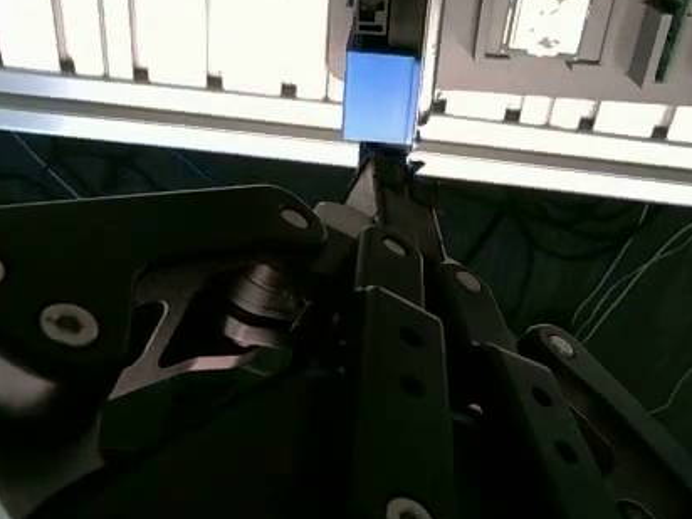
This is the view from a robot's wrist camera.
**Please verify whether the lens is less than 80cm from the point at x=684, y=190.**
Yep.

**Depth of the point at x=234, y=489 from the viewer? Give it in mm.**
69mm.

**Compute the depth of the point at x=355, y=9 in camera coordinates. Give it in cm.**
Close to 17.9cm.

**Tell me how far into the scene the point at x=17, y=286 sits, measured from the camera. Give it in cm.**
Looks like 7.4cm.

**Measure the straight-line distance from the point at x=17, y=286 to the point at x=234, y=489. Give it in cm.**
approx 3.3cm

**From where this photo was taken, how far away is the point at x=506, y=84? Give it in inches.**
Maybe 13.2in.

